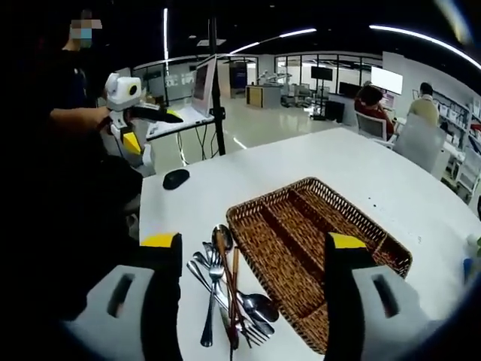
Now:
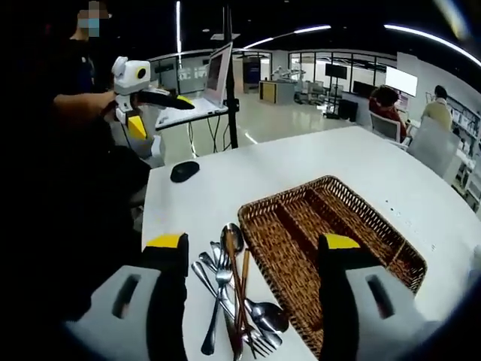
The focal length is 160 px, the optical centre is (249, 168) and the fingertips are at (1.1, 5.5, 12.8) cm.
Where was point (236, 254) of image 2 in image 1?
[226, 252]
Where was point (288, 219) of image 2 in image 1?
[272, 219]
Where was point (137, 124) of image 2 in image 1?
[132, 140]
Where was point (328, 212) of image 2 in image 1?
[309, 211]
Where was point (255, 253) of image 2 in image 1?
[242, 250]
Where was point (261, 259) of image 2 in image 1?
[248, 254]
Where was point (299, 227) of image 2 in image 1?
[282, 225]
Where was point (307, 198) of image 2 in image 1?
[291, 199]
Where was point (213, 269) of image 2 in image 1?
[206, 266]
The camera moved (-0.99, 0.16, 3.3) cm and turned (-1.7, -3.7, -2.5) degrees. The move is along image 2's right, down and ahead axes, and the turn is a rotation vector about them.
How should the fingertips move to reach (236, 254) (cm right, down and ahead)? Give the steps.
In image 1: (226, 252)
Lens distortion: too large to triangulate
Estimated depth ≈ 25.8 cm
Right of the camera ≈ -2.3 cm
Down from the camera ≈ 15.6 cm
Offset = (right, down, depth) − fingertips = (-2.3, 15.6, 25.8) − (1.1, 5.5, 12.8) = (-3.4, 10.1, 13.0) cm
Between the fingers? no
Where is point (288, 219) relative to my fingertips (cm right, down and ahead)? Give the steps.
In image 1: (272, 219)
Lens distortion: small
With the camera's turn undone = (272, 219) rotated by (1.7, 3.7, 2.5) degrees = (280, 216)
Disparity in x = 280 − 288 = -8 px, too small to triangulate
Estimated depth ≈ 28.5 cm
Right of the camera ≈ 7.4 cm
Down from the camera ≈ 9.9 cm
Offset = (right, down, depth) − fingertips = (7.4, 9.9, 28.5) − (1.1, 5.5, 12.8) = (6.3, 4.4, 15.7) cm
Between the fingers? no
